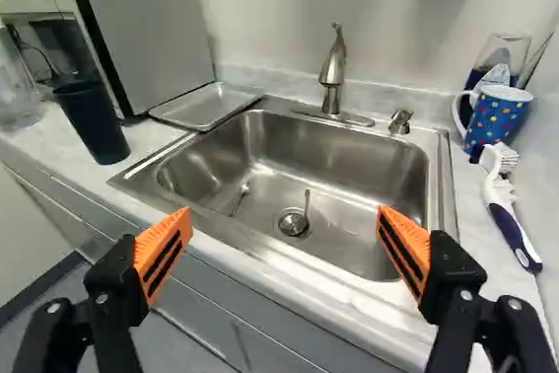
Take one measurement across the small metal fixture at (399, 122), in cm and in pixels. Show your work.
Physical span: about 6.2 cm
Opposite edges: (398, 133), (402, 109)
Apparent span = sqrt((402 - 398)^2 + (133 - 109)^2) = 24 px
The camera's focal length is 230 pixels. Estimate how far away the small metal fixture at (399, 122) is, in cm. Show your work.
Distance from the camera = focal length * physical span / apparent span = 230 * 6.2 / 24 = 59.4 cm
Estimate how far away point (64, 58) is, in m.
0.66
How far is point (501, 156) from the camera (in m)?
0.45
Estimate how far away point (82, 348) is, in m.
0.10
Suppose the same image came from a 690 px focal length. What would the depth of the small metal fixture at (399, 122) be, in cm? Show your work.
Distance from the camera = focal length * physical span / apparent span = 690 * 6.2 / 24 = 178.2 cm
